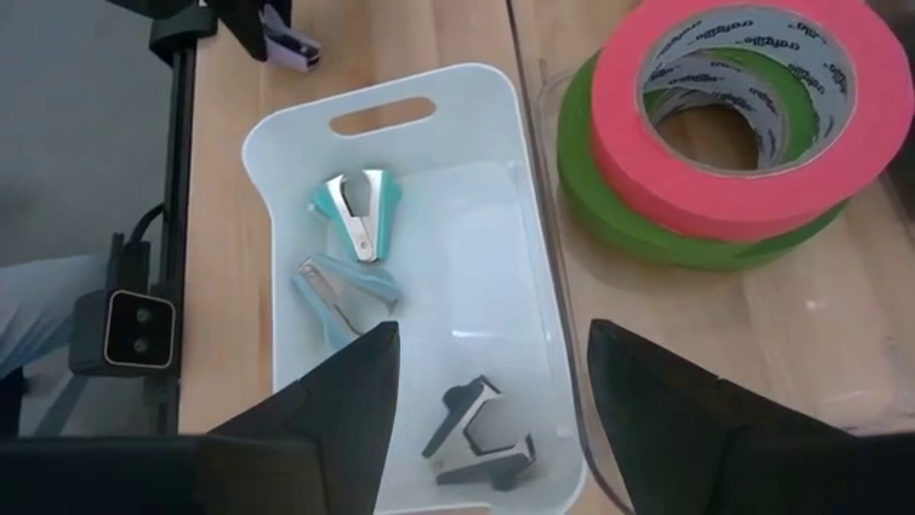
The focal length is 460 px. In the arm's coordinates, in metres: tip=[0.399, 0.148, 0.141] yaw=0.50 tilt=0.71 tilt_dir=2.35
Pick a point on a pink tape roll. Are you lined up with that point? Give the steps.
Pink tape roll: at (744, 100)
Going straight down, the gripper lands at: (538, 380)
Gap right in the picture ≈ 0.111 m
Gap up in the picture ≈ 0.130 m
Picture right, in the arm's axes = (cos(yaw), sin(yaw)) = (cos(0.50), sin(0.50)) = (0.878, 0.479)
Picture up, in the arm's axes = (-sin(yaw), cos(yaw)) = (-0.479, 0.878)
Move = gap right · picture right + gap up · picture up = 0.111 · (0.878, 0.479) + 0.130 · (-0.479, 0.878) = (0.035, 0.167) m
Goal = tip + move = (0.399, 0.148) + (0.035, 0.167) = (0.434, 0.315) m
Distance to move = √(0.035² + 0.167²) = 0.171 m
Lined up (within 0.02 m)? 0.171 ≥ 0.02, so no
